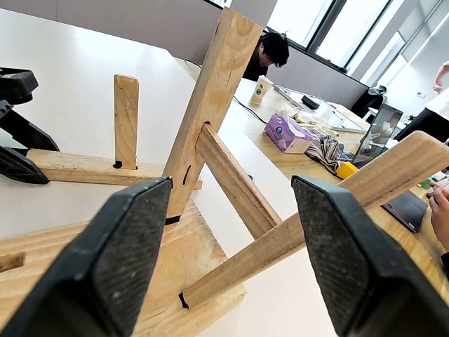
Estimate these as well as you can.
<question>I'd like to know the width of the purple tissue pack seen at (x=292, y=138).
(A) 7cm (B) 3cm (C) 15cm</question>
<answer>C</answer>
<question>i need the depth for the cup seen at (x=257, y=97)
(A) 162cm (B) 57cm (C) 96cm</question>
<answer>C</answer>
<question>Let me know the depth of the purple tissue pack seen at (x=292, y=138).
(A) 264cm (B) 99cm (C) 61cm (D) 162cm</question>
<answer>C</answer>
